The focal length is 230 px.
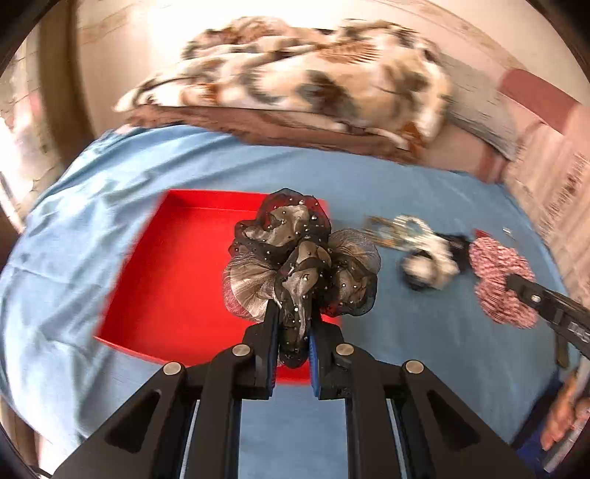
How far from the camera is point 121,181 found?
359 millimetres

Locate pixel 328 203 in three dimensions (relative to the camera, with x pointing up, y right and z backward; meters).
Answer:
(0.071, 0.057, -0.361)

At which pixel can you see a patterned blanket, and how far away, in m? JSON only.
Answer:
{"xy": [295, 81], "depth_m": 0.380}

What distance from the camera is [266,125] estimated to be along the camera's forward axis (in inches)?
18.34

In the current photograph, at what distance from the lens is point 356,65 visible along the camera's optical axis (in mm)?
362

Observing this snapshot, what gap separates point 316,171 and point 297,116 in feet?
0.490

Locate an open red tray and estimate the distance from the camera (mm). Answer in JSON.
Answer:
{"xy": [177, 265], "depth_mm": 251}

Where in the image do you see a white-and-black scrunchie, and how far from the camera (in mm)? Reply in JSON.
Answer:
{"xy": [431, 269], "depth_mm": 249}

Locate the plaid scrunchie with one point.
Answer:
[502,280]

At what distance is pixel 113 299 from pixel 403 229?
1.328 ft

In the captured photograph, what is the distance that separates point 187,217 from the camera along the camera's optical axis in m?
0.305

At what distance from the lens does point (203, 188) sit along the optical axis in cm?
35.4

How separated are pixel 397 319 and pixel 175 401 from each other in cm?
24.9

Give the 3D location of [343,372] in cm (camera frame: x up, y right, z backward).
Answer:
(-4.4, 1.8, -6.9)

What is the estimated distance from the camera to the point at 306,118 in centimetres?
44.5

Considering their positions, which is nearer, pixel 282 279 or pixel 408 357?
pixel 282 279

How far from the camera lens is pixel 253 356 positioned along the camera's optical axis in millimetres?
74

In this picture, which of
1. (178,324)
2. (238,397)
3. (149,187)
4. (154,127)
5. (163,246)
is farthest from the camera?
(154,127)

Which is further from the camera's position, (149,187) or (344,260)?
(149,187)

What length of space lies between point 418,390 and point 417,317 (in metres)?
0.224

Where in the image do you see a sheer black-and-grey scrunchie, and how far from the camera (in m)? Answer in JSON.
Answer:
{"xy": [299, 258], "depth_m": 0.105}

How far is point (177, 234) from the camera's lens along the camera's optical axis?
282 millimetres
